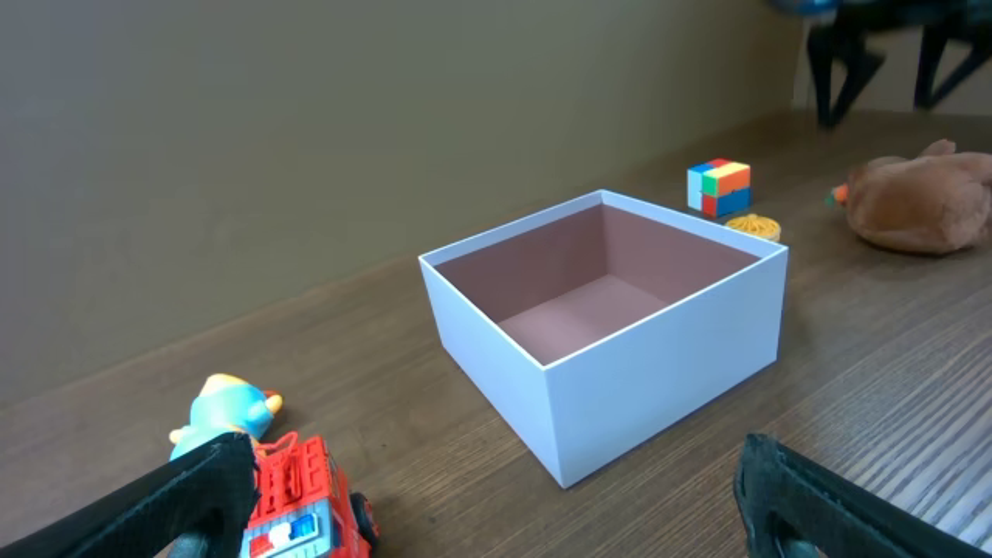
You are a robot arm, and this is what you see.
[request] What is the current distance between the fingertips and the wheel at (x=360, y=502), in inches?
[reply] 8.5 inches
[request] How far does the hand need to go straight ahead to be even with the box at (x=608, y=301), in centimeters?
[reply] 33.9 centimeters
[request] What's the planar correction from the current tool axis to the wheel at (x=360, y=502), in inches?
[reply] Left by 3.0 inches / down by 6.3 inches
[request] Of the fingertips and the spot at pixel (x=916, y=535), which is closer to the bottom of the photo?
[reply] The spot at pixel (x=916, y=535)
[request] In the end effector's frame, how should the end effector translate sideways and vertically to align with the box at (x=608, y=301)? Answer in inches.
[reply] Right by 4.0 inches / down by 5.9 inches
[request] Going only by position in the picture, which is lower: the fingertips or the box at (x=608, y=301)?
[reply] The fingertips
